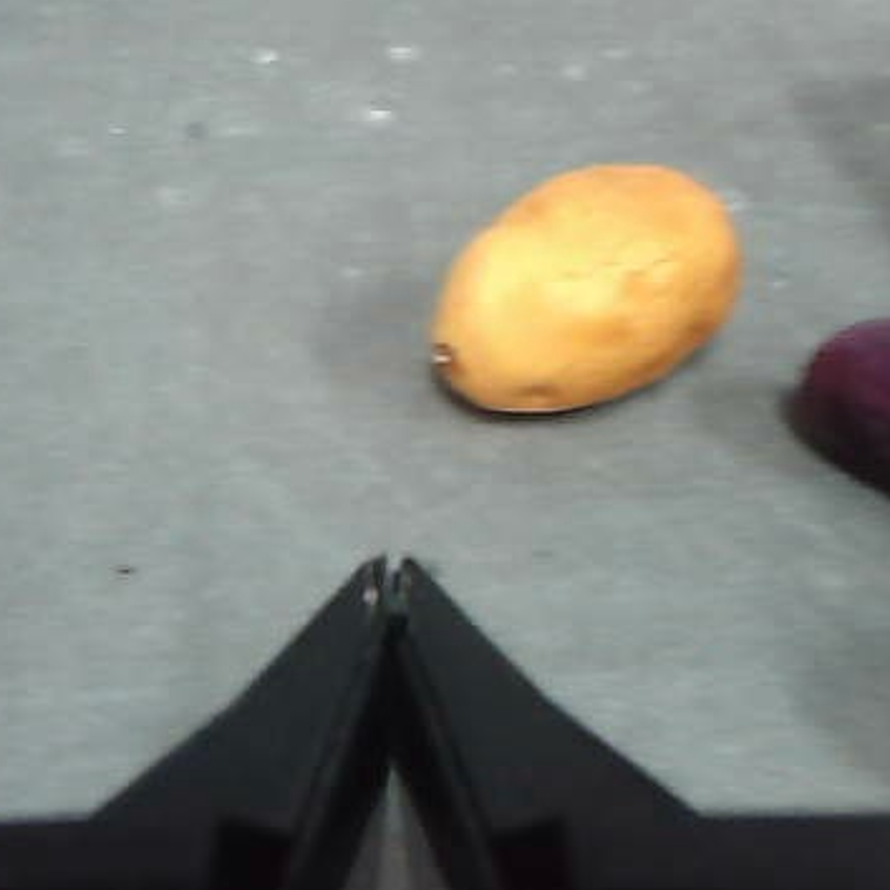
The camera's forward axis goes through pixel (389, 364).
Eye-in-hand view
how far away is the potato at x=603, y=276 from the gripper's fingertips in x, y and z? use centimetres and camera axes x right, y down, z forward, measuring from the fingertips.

[5.5, -5.0, 15.8]

